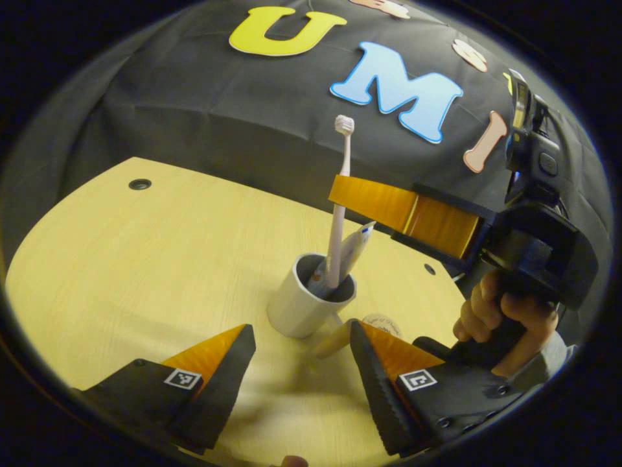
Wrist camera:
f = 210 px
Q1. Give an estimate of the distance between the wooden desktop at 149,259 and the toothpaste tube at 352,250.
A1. Roughly 0.269m.

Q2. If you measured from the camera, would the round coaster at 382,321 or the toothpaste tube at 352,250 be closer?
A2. The toothpaste tube.

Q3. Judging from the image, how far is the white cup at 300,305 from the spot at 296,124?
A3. Roughly 0.475m.

